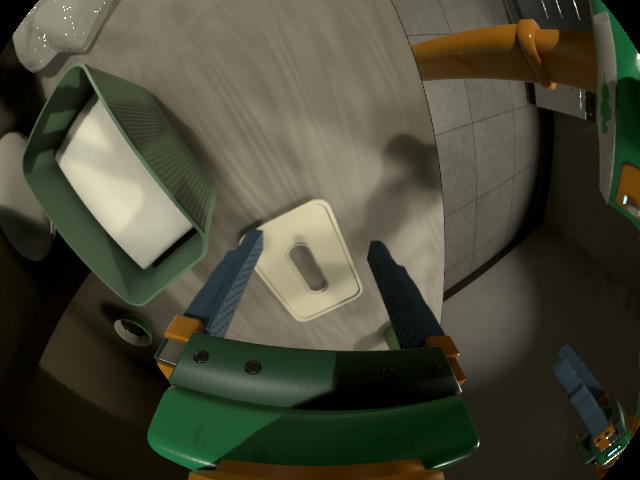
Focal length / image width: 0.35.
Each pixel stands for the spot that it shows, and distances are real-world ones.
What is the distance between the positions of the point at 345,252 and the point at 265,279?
0.123m

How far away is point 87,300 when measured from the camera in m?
0.258

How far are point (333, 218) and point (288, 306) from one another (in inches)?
6.59

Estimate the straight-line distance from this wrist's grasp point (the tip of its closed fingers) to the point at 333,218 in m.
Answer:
0.129

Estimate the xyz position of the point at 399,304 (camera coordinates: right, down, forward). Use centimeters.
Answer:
(3.9, 3.2, 10.2)

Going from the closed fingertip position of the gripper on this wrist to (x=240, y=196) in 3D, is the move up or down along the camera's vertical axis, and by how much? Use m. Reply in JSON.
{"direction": "up", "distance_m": 0.058}

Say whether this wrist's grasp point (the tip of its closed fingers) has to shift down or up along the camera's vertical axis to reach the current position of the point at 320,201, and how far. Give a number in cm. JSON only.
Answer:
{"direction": "up", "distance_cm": 5.2}

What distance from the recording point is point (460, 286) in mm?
1859

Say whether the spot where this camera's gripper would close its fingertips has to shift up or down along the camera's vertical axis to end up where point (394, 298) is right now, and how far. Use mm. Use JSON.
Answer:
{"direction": "down", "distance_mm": 27}

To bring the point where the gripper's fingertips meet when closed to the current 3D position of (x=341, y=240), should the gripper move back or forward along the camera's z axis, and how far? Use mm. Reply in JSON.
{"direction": "forward", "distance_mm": 144}

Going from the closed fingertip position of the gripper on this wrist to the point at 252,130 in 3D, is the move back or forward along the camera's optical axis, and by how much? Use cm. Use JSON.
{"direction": "forward", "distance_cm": 5.6}

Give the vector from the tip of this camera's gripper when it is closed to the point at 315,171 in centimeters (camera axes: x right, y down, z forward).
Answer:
(-0.3, -8.9, 10.1)

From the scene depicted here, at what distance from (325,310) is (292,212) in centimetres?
19.9

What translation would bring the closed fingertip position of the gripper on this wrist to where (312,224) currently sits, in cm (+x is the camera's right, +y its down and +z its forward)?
(-0.7, -2.4, 12.4)

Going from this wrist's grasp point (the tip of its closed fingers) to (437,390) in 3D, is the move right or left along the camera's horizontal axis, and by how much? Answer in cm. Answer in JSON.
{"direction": "right", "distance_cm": 3.5}

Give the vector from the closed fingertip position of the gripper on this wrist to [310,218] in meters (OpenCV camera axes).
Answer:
(-0.010, -0.032, 0.119)

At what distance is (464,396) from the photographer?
3.692ft

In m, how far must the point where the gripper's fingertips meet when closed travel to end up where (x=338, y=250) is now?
0.160

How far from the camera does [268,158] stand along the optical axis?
0.246m

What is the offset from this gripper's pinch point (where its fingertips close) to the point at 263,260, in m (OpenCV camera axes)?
(-0.076, 0.025, 0.133)
